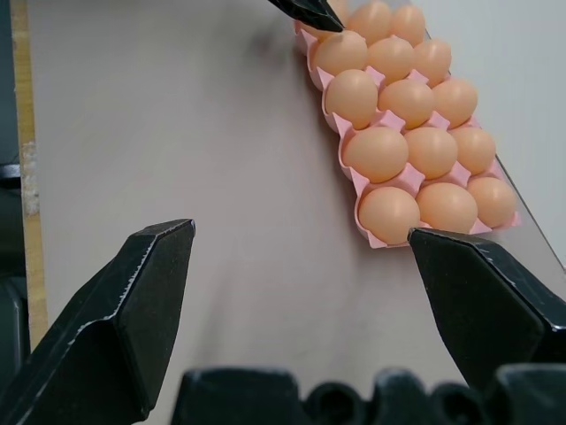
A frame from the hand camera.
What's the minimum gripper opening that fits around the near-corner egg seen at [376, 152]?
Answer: ~0.040 metres
